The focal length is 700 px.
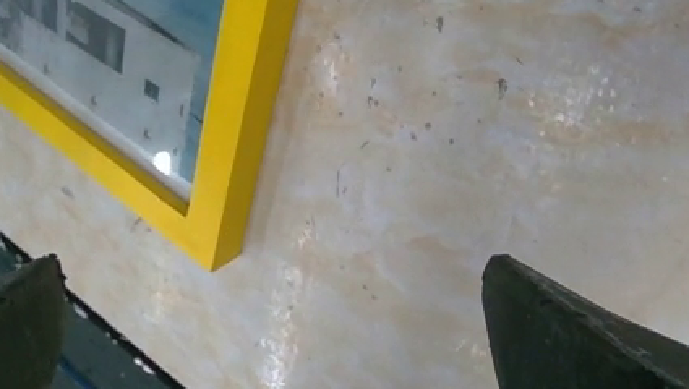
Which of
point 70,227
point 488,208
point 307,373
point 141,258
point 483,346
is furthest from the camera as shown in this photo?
point 70,227

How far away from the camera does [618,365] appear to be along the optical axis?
93mm

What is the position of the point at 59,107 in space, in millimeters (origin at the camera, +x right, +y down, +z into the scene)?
(-156, -47, 369)

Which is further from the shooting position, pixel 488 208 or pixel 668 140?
pixel 488 208

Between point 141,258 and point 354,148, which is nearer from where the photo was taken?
point 354,148

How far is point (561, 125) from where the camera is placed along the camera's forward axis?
22.4 centimetres

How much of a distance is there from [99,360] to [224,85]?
264 mm

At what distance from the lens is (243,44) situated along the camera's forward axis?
0.26 metres

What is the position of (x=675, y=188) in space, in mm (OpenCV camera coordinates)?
(96, -2, 212)

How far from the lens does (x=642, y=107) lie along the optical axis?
209mm

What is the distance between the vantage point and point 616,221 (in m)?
0.23

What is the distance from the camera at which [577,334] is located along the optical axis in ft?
0.34

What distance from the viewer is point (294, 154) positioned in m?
0.29

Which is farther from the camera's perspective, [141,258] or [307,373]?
[141,258]

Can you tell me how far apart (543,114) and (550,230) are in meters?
0.04

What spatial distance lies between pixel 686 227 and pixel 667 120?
3.3 cm

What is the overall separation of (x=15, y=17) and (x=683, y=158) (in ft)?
1.09

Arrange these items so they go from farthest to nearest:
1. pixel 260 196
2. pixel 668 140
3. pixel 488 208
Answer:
pixel 260 196 → pixel 488 208 → pixel 668 140

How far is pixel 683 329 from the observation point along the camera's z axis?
0.23 m

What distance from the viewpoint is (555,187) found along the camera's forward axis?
233mm

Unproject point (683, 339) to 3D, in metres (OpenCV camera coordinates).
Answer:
(0.105, 0.045, 0.227)

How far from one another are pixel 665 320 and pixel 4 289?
0.20 m

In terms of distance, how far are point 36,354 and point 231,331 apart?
0.789 ft
